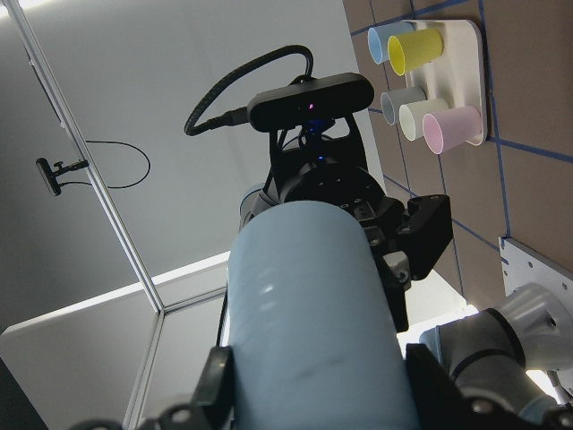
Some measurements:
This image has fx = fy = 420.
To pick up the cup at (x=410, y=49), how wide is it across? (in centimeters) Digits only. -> 6.6
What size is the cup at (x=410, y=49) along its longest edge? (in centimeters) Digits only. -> 10.2
